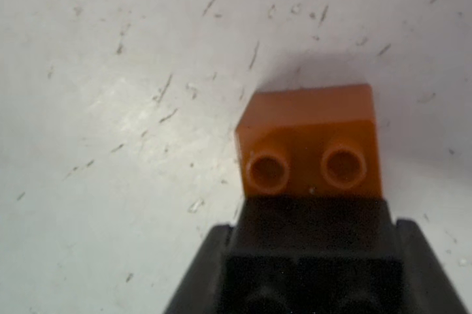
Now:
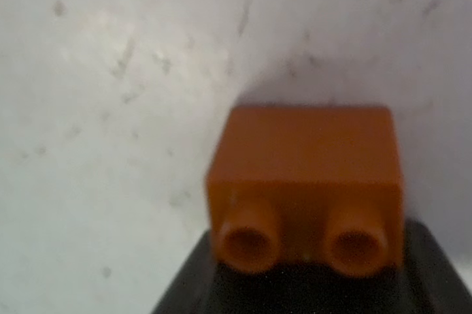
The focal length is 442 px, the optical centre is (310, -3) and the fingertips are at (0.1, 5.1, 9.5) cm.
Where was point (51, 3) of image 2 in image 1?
[115, 45]
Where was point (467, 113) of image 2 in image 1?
[415, 129]
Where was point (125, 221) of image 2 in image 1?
[150, 227]
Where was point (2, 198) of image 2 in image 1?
[51, 208]
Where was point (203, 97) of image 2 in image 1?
[220, 118]
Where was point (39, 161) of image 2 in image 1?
[87, 173]
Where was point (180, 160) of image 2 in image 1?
[199, 170]
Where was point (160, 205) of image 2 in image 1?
[179, 212]
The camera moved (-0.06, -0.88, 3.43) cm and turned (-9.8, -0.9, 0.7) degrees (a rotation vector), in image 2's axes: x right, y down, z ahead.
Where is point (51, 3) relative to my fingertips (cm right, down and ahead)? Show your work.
Match in image 1: (115, 45)
Lens distortion: small
Corrected for the turn = (115, 45) rotated by (9.8, 0.9, -0.7) degrees = (124, -29)
Disparity in x = 124 - 51 = 73 px
Pixels from centre = 124 - 310 = -186 px
Depth = (focal length × move right - pixels from centre × move ahead) / disparity = (442 × (-0.06) - (-186) × 3.43) / 73 = (-26.52 - (-637.98)) / 73 = 611.46 / 73 = 8.4 cm
Right of the camera = (x - centre x) × depth / focal length = (51 - 310) × 8.4 / 442 = -4.9 cm
Down from the camera = (y - centre y) × depth / focal length = (3 - (-3)) × 8.4 / 442 = 0.1 cm
Offset = (right, down, depth) - fingertips = (-4.9, 0.1, 8.4) - (0.1, 5.1, 9.5) = (-5.0, -5.0, -1.1) cm
Between the fingers? no
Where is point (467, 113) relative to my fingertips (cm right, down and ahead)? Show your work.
Match in image 1: (415, 129)
Lens distortion: small
Corrected for the turn = (415, 129) rotated by (9.8, 0.9, -0.7) degrees = (420, 49)
Disparity in y = 49 - 113 = -64 px
Pixels from centre = 49 - (-3) = 52 px
Depth = (focal length × move down - pixels from centre × move ahead) / disparity = (442 × (-0.88) - 52 × 3.43) / (-64) = (-388.96 - 178.36) / (-64) = -567.32 / (-64) = 8.9 cm
Right of the camera = (x - centre x) × depth / focal length = (467 - 310) × 8.9 / 442 = 3.2 cm
Down from the camera = (y - centre y) × depth / focal length = (113 - (-3)) × 8.9 / 442 = 2.3 cm
Offset = (right, down, depth) - fingertips = (3.2, 2.3, 8.9) - (0.1, 5.1, 9.5) = (3.1, -2.8, -0.6) cm
Between the fingers? no
